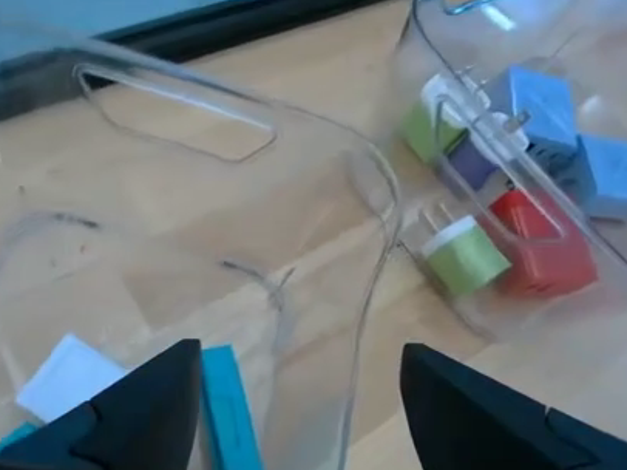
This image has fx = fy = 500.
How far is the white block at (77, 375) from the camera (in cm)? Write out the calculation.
Real size ≈ 3.7 cm
Endpoints: (42, 420), (97, 351)
Size in pixels = sqrt((97 - 42)^2 + (420 - 351)^2) = 88 px
Depth = focal length * real size / size in pixels = 500 * 3.7 / 88 = 21.0 cm
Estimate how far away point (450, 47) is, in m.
0.372
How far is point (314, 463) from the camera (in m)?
0.236
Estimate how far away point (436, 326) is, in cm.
27.8
